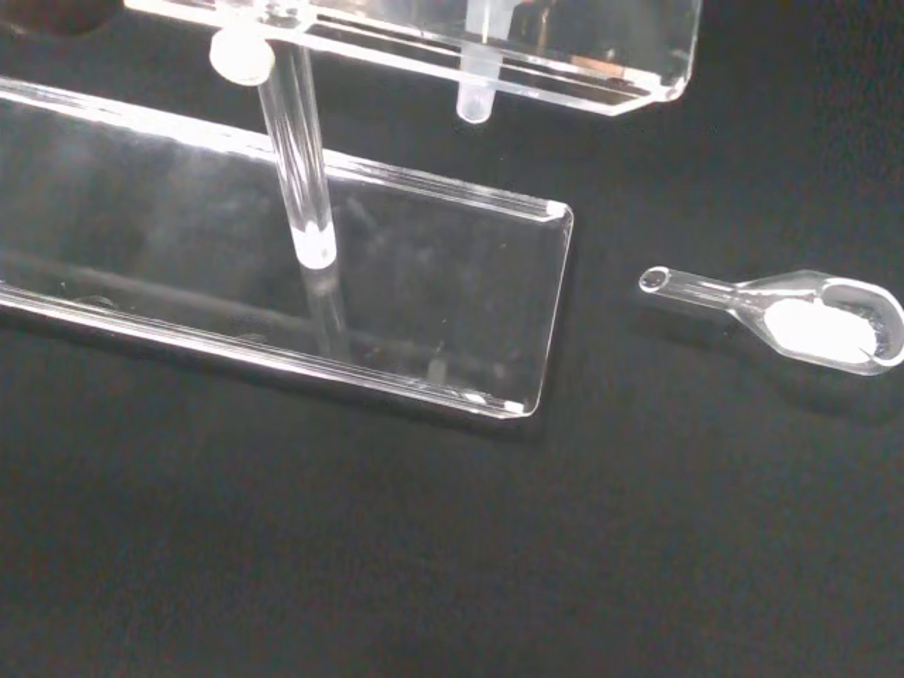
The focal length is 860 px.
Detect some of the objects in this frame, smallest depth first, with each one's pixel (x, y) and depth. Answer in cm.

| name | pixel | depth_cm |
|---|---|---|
| translucent plastic tube | [283, 76] | 23.8 |
| clear glass scoop | [805, 315] | 35.0 |

